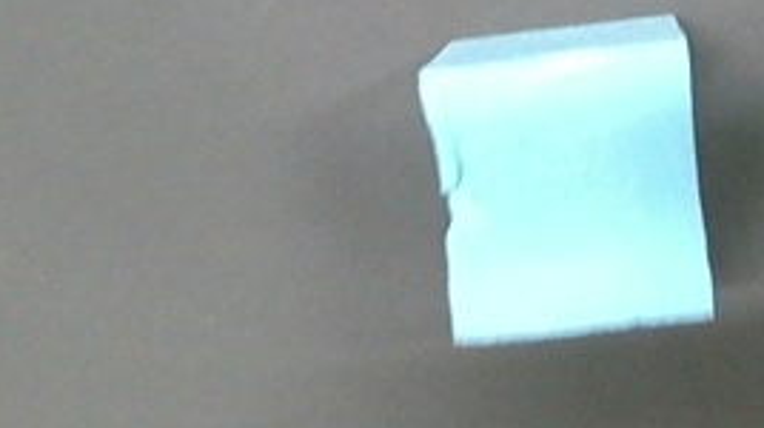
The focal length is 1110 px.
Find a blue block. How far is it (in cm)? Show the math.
Position in the image: (563, 124)
Edges: (445, 195), (694, 167)
Span in pixels = √((694 - 445)² + (195 - 167)²) = 251 px
Physical span ≈ 5.2 cm
Depth = focal length × physical span / span in pixels = 1110 × 5.2 / 251 = 23.0 cm
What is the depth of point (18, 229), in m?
0.302
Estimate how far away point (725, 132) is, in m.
0.289
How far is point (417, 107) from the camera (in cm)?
29.1
